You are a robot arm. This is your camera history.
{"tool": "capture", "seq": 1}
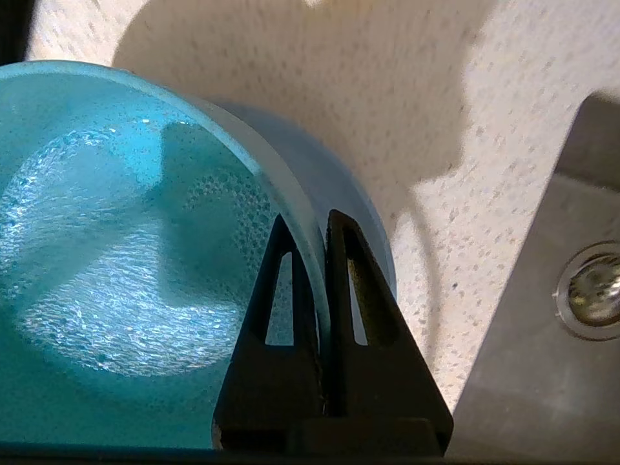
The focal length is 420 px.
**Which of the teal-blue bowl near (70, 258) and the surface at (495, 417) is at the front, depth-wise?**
It's the teal-blue bowl near (70, 258).

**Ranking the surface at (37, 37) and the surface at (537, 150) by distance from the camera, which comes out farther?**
That's the surface at (537, 150).

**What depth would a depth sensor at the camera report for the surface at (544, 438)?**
Approximately 53.1 cm.

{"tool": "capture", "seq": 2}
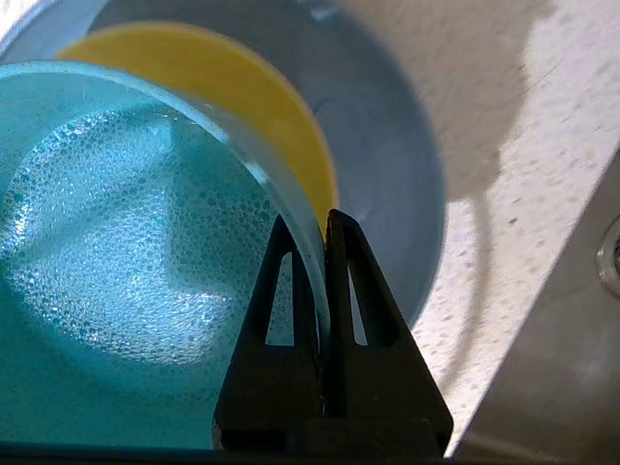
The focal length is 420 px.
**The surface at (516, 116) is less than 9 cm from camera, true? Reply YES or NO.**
NO

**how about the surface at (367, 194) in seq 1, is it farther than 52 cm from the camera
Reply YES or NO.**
NO

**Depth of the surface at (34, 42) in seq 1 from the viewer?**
It's about 20.5 cm away.

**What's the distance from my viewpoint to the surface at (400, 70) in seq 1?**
It's 22.9 cm away.

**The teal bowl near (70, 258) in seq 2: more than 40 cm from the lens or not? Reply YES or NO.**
NO

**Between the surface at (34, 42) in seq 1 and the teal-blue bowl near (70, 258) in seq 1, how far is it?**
I get 11.6 cm.

